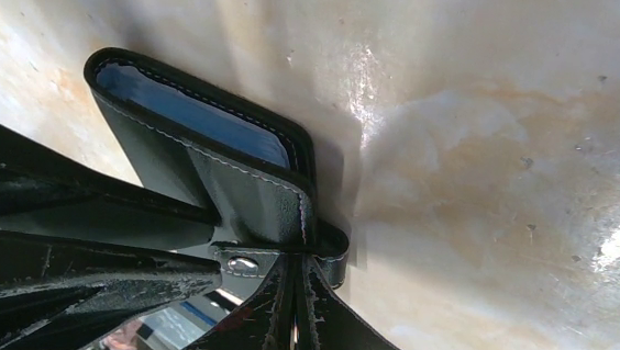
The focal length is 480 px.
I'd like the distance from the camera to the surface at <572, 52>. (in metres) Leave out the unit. 0.066
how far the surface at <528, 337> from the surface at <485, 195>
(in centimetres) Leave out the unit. 5.6
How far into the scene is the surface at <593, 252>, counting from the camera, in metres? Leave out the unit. 0.090
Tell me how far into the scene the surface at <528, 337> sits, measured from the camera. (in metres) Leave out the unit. 0.127
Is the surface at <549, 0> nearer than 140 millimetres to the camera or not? yes
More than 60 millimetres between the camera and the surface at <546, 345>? yes
